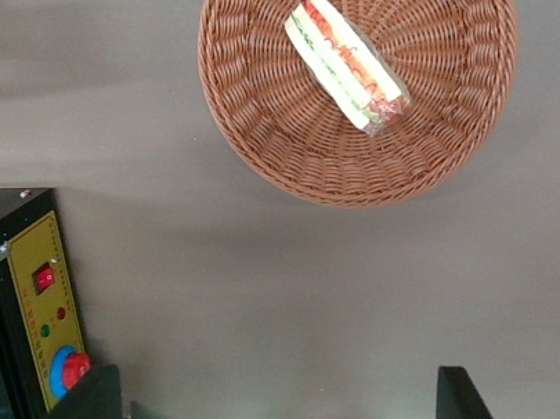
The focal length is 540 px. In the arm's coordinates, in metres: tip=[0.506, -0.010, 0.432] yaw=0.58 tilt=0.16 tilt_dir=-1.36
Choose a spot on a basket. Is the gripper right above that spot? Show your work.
Basket: at (250, 127)
Where the gripper would land: (331, 128)
Gap right in the picture: about -0.080 m
Gap up in the picture: about 0.005 m
Picture right, in the arm's axes = (cos(yaw), sin(yaw)) = (cos(0.58), sin(0.58)) = (0.836, 0.548)
Picture up, in the arm's axes = (-sin(yaw), cos(yaw)) = (-0.548, 0.836)
Move = gap right * picture right + gap up * picture up = -0.080 * (0.836, 0.548) + 0.005 * (-0.548, 0.836) = (-0.070, -0.040) m
Target = tip + move = (0.506, -0.010) + (-0.070, -0.040) = (0.436, -0.050) m
Length of the move = sqrt((-0.070)^2 + (-0.040)^2) = 0.081 m
Lined up (within 0.02 m)? 0.081 >= 0.02, so no
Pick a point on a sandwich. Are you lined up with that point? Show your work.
Sandwich: at (346, 62)
Where the gripper would land: (331, 128)
Gap right in the picture: about 0.016 m
Gap up in the picture: about 0.071 m
Picture right, in the arm's axes = (cos(yaw), sin(yaw)) = (cos(0.58), sin(0.58)) = (0.836, 0.548)
Picture up, in the arm's axes = (-sin(yaw), cos(yaw)) = (-0.548, 0.836)
Move = gap right * picture right + gap up * picture up = 0.016 * (0.836, 0.548) + 0.071 * (-0.548, 0.836) = (-0.026, 0.068) m
Target = tip + move = (0.506, -0.010) + (-0.026, 0.068) = (0.480, 0.058) m
Length of the move = sqrt((-0.026)^2 + 0.068^2) = 0.073 m
Lined up (within 0.02 m)? 0.073 >= 0.02, so no
